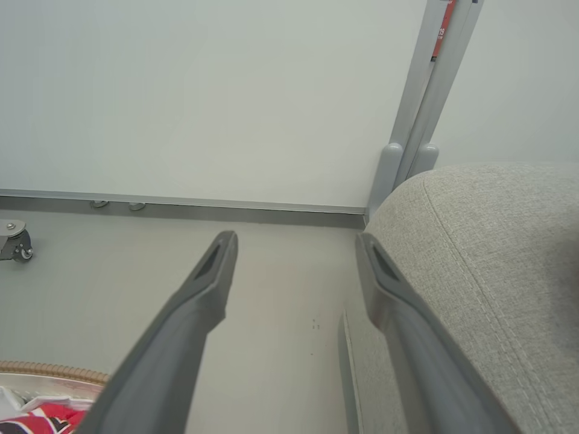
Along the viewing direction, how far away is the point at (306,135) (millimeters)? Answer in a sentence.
I'd say 549 mm.
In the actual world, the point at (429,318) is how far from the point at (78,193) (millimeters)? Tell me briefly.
Roughly 762 mm.
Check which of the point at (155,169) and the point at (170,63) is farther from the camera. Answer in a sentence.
That would be the point at (155,169).
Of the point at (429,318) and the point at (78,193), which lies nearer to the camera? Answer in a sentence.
The point at (429,318) is in front.
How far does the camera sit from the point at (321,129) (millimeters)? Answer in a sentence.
I'd say 541 mm.
